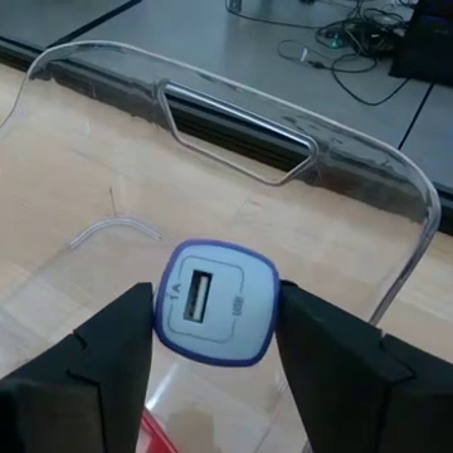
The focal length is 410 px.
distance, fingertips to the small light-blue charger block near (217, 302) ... 12 millimetres
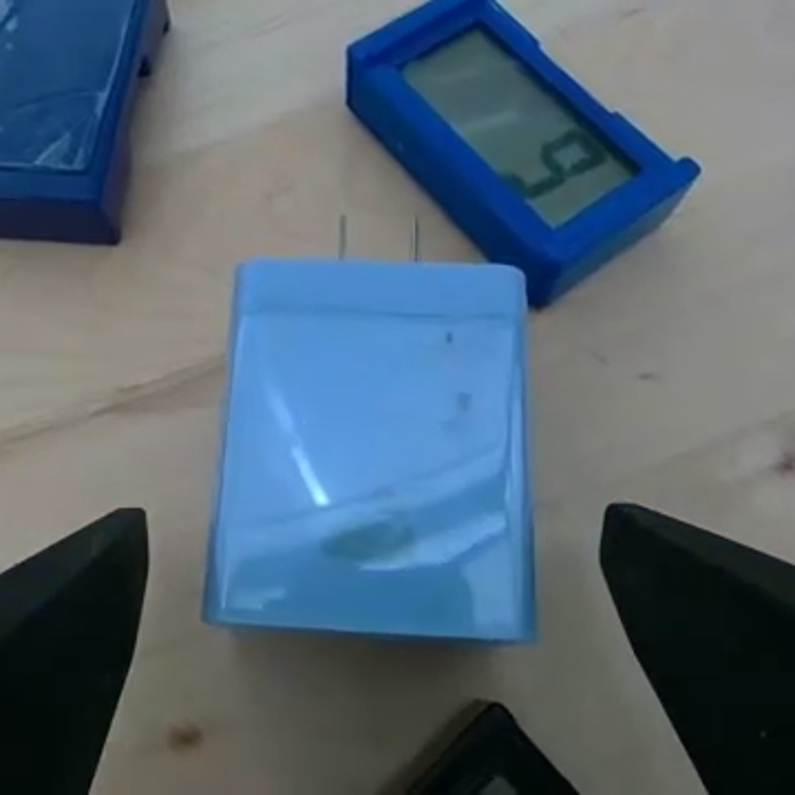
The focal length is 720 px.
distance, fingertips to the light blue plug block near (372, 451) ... 13 millimetres
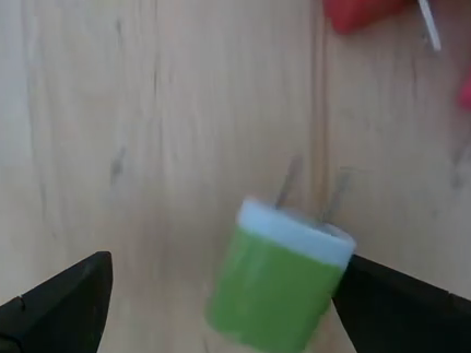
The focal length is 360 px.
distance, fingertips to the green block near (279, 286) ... 26 millimetres
